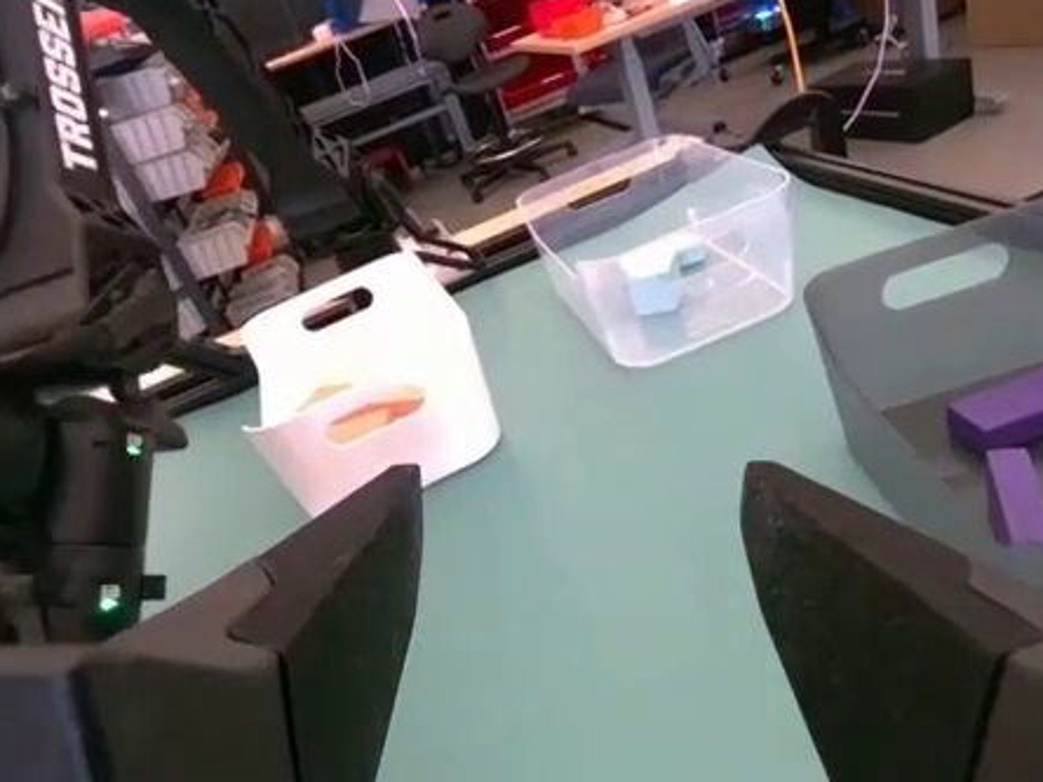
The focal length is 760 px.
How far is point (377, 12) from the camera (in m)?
3.692
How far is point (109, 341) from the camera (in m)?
0.292
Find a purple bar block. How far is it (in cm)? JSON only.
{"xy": [1006, 416], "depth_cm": 31.0}
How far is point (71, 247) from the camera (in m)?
0.306
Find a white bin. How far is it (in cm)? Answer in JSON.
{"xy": [358, 351], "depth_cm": 56.9}
